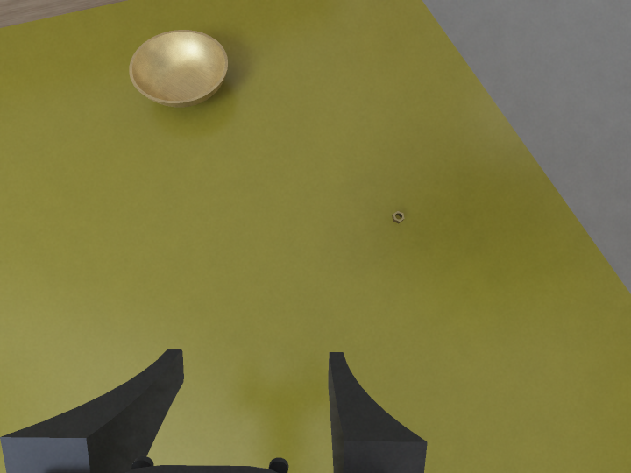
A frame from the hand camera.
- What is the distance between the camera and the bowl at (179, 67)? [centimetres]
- Estimated at 37.1 cm.
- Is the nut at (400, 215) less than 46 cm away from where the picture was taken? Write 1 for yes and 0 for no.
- 1
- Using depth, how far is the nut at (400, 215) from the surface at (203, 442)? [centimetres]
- Around 24.6 cm, point to point.
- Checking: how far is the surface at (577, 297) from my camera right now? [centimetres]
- The surface at (577, 297) sits about 30.2 cm away.
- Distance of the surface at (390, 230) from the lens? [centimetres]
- Depth: 31.8 cm.
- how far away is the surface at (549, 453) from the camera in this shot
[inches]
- Roughly 10.2 in from the viewpoint.
